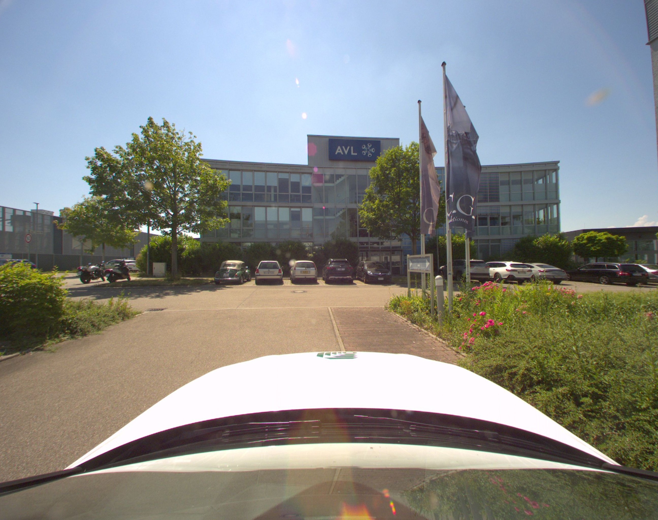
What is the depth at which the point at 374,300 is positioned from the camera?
396 inches

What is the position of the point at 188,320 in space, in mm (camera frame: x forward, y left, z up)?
(6312, 3706, -1553)

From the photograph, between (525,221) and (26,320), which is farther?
(525,221)

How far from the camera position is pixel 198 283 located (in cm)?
1416

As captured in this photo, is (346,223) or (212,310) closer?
(212,310)

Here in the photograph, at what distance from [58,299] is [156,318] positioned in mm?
1887

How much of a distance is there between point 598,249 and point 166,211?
39309 millimetres

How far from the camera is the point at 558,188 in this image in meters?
26.1

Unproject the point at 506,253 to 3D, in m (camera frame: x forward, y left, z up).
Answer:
(24.12, -16.91, 0.50)

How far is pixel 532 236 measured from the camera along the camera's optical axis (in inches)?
915

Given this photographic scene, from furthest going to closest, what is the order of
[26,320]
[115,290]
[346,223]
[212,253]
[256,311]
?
[346,223] > [212,253] > [115,290] > [256,311] > [26,320]

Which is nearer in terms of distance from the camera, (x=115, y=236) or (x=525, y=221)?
(x=115, y=236)

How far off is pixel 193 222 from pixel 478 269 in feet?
60.9

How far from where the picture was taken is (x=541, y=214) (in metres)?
30.5

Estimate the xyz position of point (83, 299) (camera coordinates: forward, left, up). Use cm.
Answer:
(642, 651, -105)

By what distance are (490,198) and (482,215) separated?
1924 mm

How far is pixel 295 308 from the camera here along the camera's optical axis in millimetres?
7746

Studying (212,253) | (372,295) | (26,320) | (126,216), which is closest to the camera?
(26,320)

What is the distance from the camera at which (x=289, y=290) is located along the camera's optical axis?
12.8 m

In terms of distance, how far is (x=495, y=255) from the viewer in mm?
24141

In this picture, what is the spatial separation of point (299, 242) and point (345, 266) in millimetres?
7581

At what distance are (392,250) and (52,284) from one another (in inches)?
1127

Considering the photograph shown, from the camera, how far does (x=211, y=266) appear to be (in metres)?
20.9
